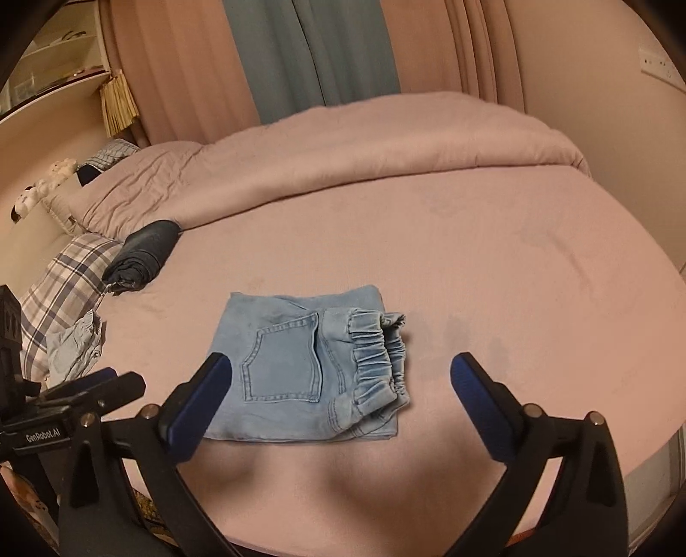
The folded jeans located at x=299, y=372 appear at a camera distance of 11.1 inches.
The camera sees the surface at x=397, y=464 at a depth of 7.7 inches.
The picture puts the dark rolled garment located at x=143, y=253 at a depth of 20.9 inches.
Measured from the camera, the pink bed located at x=492, y=279 is 11.9 inches away.
The picture puts the surface at x=420, y=229 at a depth of 16.2 inches.
The scene depth at the surface at x=283, y=479 is 8.4 inches.
Of the surface at x=462, y=445 and the surface at x=564, y=269, the one sitting further away is the surface at x=564, y=269.
The picture puts the surface at x=423, y=307 at a depth of 12.1 inches.
